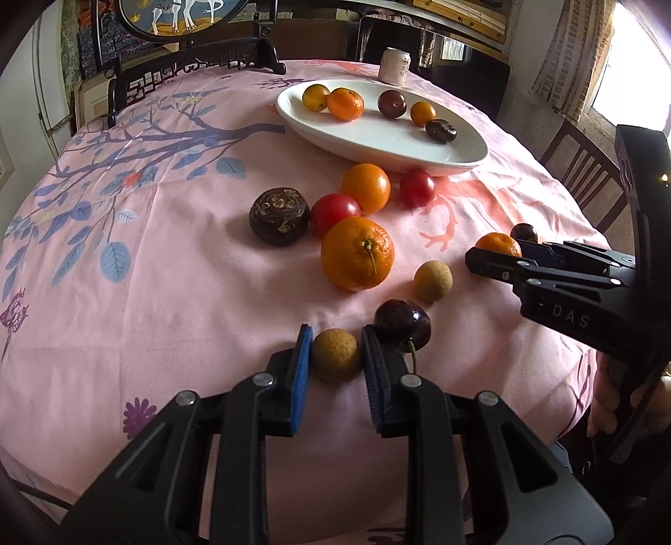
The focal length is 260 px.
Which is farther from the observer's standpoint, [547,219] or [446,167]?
[547,219]

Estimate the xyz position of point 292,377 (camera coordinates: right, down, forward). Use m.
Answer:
(-0.014, 0.037, 0.080)

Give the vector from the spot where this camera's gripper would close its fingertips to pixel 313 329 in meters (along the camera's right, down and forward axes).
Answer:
(-0.011, -0.002, 0.000)

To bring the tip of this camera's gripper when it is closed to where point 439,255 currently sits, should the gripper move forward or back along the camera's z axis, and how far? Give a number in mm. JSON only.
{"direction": "forward", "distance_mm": 46}

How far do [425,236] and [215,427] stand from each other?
17.7 cm

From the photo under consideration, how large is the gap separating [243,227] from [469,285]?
6.29 inches

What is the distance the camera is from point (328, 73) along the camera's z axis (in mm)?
459

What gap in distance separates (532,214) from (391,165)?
18.9 cm

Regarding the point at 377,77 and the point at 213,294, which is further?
the point at 377,77

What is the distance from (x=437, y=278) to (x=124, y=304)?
0.623ft

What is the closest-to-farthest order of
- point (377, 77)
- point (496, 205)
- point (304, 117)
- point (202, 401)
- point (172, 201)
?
point (202, 401) < point (172, 201) < point (496, 205) < point (304, 117) < point (377, 77)

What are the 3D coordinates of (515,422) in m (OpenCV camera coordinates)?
(0.049, 0.043, 0.048)

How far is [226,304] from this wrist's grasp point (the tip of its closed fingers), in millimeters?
61

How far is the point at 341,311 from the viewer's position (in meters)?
0.139

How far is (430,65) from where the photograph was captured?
6.121 ft

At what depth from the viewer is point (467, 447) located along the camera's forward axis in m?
0.055

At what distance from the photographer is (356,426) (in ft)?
0.333

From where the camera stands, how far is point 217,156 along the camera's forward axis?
0.703 feet

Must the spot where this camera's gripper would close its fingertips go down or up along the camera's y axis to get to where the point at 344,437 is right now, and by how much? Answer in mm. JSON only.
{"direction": "down", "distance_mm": 43}

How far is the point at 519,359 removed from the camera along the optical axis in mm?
127

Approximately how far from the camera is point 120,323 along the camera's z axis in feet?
0.364

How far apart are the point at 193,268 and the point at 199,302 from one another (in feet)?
0.079

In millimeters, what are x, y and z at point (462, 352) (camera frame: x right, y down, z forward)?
(74, 50, 131)

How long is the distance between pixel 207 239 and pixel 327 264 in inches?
3.35

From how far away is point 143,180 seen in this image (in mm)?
187

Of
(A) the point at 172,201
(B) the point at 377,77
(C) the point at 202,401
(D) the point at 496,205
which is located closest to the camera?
(C) the point at 202,401

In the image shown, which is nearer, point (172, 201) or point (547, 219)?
point (172, 201)
